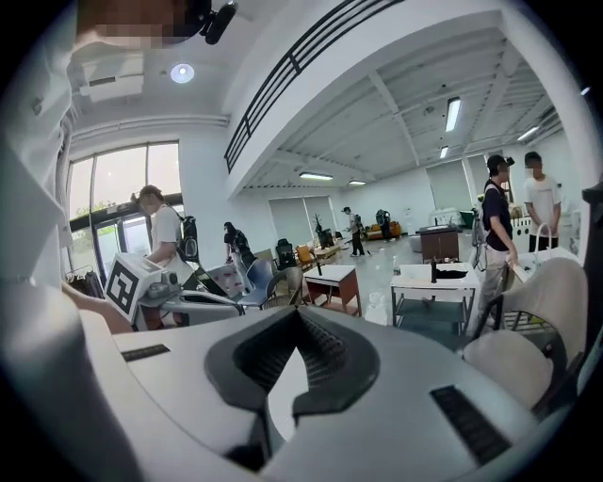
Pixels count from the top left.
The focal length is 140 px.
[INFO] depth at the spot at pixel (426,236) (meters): 2.3
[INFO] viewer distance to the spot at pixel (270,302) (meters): 1.5
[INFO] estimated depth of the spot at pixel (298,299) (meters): 1.4
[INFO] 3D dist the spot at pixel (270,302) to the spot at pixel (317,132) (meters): 2.7
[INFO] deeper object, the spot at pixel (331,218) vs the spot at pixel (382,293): spot at pixel (331,218)
